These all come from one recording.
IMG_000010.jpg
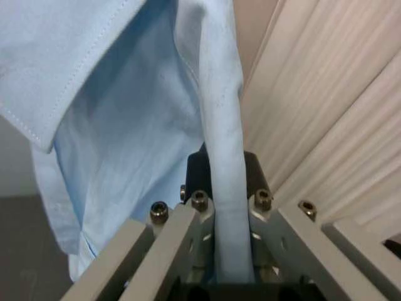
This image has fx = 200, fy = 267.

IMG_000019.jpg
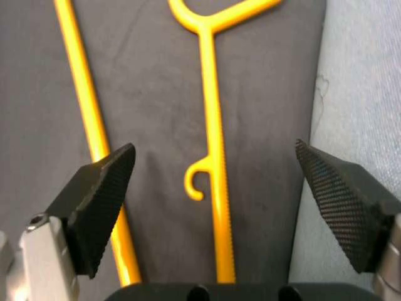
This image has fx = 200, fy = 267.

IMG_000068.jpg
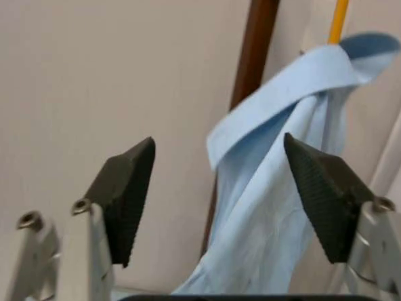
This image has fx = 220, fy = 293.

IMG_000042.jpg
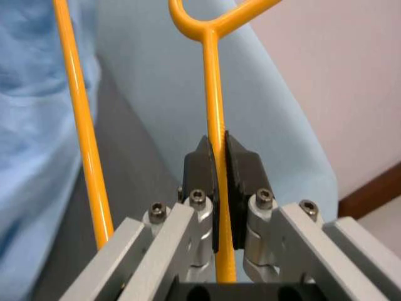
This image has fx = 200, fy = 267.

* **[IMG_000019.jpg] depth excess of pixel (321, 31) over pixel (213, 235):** 1.4 inches.
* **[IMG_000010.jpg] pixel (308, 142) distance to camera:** 21.8 inches.
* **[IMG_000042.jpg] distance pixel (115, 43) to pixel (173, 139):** 10.6 inches.
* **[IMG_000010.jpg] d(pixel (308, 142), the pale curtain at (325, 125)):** 2.2 inches.
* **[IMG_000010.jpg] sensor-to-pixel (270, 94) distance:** 26.3 inches.
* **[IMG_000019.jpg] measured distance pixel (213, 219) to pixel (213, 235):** 0.4 inches.
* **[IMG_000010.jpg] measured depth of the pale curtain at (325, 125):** 20.3 inches.
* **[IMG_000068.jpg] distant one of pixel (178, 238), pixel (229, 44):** Pixel (178, 238).
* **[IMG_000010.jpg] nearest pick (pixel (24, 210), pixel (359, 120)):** Pixel (359, 120).
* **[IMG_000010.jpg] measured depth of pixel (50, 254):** 25.5 inches.
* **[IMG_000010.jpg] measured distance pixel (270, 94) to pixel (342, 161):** 10.3 inches.
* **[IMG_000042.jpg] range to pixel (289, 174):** 20.1 inches.
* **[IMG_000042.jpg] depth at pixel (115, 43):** 23.4 inches.
